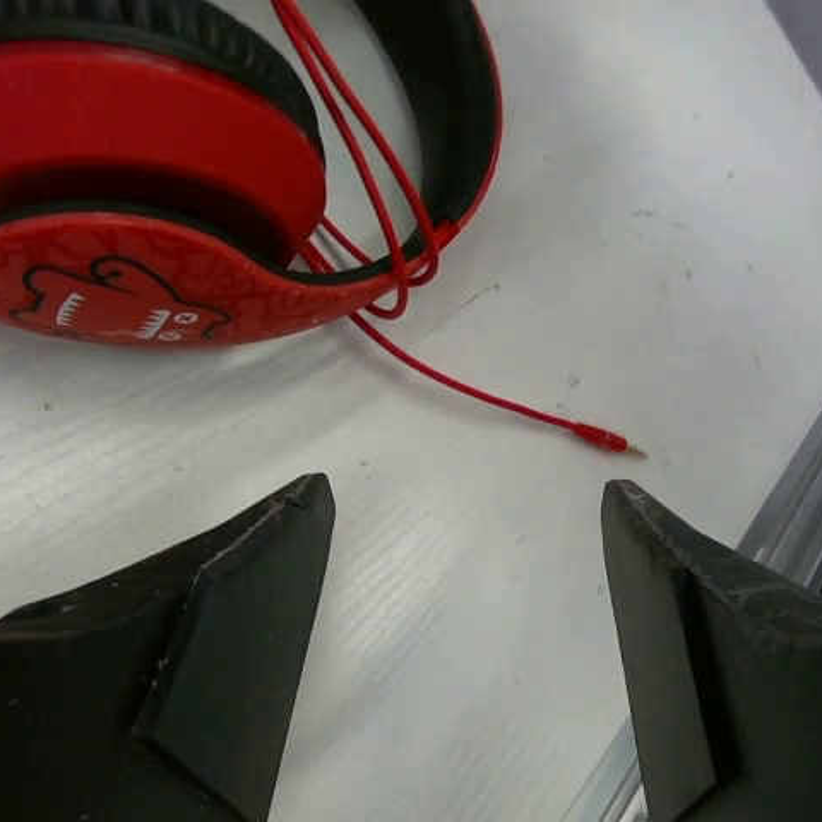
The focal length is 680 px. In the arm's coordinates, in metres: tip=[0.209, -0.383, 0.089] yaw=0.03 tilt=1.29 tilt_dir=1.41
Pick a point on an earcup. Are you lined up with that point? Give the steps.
Earcup: pixel (125, 189)
Where the gripper would land if lowered straight down: (344, 538)
Gap right in the image ≈ -0.077 m
Gap up in the image ≈ 0.046 m
Image right, in the arm's axes = (cos(yaw), sin(yaw)) = (cos(0.03), sin(0.03)) = (1.000, 0.030)
Image up, in the arm's axes = (-sin(yaw), cos(yaw)) = (-0.030, 1.000)
Move = gap right × image right + gap up × image up = -0.077 × (1.000, 0.030) + 0.046 × (-0.030, 1.000) = (-0.078, 0.044) m
Target = tip + move = (0.209, -0.383) + (-0.078, 0.044) = (0.131, -0.339) m
Distance to move = √((-0.078)² + 0.044²) = 0.090 m
Lined up (within 0.02 m)? 0.090 ≥ 0.02, so no
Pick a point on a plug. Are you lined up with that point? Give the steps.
Plug: pixel (605, 439)
Where the gripper would land if lowered straight down: (344, 538)
Gap right in the image ≈ 0.101 m
Gap up in the image ≈ 0.048 m
Image right, in the arm's axes = (cos(yaw), sin(yaw)) = (cos(0.03), sin(0.03)) = (1.000, 0.030)
Image up, in the arm's axes = (-sin(yaw), cos(yaw)) = (-0.030, 1.000)
Move = gap right × image right + gap up × image up = 0.101 × (1.000, 0.030) + 0.048 × (-0.030, 1.000) = (0.100, 0.051) m
Target = tip + move = (0.209, -0.383) + (0.100, 0.051) = (0.309, -0.332) m
Distance to move = √(0.100² + 0.051²) = 0.112 m
Lined up (within 0.02 m)? 0.112 ≥ 0.02, so no
